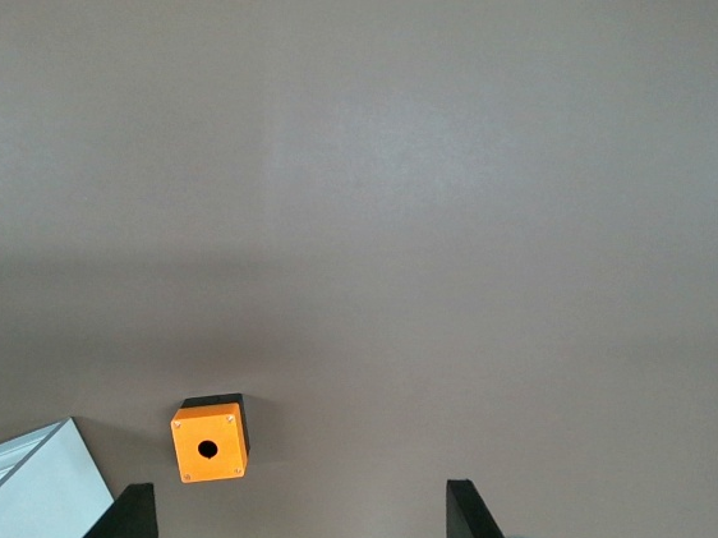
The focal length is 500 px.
[INFO] the orange box seen at (210, 435) L-R distance from jaws (meters): left 0.124
[INFO] the orange box seen at (210, 435) along-axis offset from the jaw tips (meters): 0.378
